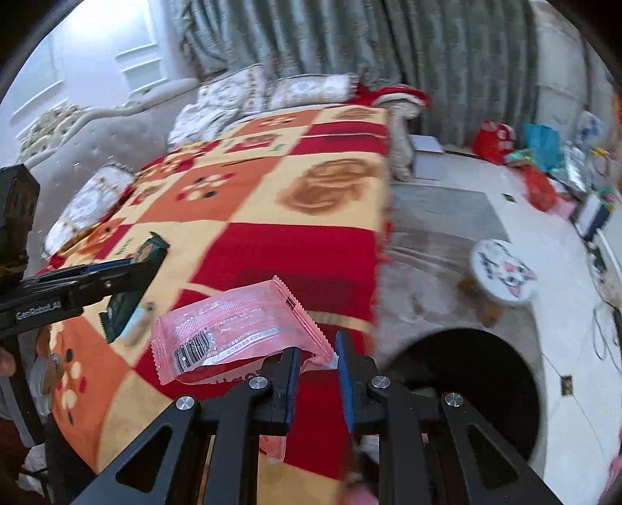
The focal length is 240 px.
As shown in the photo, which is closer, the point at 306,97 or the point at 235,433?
the point at 235,433

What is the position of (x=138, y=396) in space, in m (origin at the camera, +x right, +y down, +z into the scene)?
(-0.195, 0.135, 0.190)

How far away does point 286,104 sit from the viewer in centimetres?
134.6

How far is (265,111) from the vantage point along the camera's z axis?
1.472 m

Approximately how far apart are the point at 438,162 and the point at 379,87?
2.436 ft

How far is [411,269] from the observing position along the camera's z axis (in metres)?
0.845

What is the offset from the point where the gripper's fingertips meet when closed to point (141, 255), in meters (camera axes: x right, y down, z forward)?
(-0.136, -0.053, 0.025)

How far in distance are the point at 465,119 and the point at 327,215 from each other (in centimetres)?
199.8

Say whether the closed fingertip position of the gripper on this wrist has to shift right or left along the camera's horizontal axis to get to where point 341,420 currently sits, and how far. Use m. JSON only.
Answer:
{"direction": "right", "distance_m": 0.022}

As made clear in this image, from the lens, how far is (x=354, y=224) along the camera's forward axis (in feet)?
1.031

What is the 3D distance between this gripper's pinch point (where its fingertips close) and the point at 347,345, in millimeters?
30

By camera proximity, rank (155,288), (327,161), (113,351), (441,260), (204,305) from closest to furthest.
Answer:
(204,305)
(113,351)
(155,288)
(327,161)
(441,260)

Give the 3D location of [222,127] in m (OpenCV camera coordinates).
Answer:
(-0.634, -1.044, 1.371)

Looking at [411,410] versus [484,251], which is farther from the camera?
[484,251]

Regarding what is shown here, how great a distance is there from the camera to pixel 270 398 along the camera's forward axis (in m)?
0.075

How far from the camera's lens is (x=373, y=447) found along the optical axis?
262 mm

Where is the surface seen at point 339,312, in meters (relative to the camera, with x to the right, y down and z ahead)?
(0.026, 0.036, 0.235)

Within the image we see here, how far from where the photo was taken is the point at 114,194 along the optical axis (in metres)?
0.848

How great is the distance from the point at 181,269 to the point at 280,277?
6.42 inches

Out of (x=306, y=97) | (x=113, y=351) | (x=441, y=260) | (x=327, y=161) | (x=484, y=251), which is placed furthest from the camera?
(x=306, y=97)

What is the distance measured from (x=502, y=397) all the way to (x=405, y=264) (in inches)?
27.69

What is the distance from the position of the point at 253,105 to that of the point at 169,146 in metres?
0.700

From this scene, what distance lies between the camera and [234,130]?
84.0cm

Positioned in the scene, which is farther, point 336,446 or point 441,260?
point 441,260

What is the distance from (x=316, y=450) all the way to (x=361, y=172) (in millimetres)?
415

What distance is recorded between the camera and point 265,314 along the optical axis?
0.448 ft

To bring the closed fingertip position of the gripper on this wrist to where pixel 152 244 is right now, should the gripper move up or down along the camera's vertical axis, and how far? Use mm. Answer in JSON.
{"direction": "up", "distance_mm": 61}
